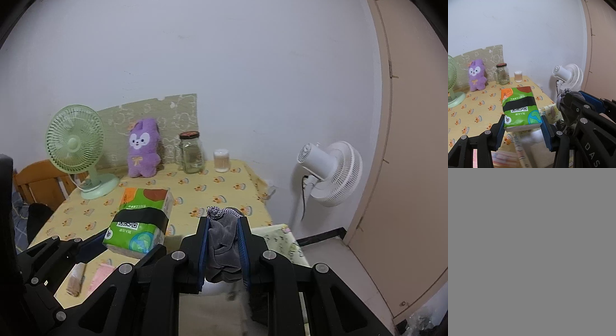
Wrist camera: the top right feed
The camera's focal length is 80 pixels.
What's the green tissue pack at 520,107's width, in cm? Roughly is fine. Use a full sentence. The green tissue pack at 520,107 has a width of 5 cm.
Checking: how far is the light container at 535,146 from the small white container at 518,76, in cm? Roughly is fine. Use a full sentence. The segment joining the light container at 535,146 and the small white container at 518,76 has a length of 47 cm.
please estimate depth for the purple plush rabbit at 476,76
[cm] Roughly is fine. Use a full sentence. The purple plush rabbit at 476,76 has a depth from the camera of 49 cm.
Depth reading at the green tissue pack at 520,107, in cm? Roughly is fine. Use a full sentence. The green tissue pack at 520,107 sits 12 cm from the camera.
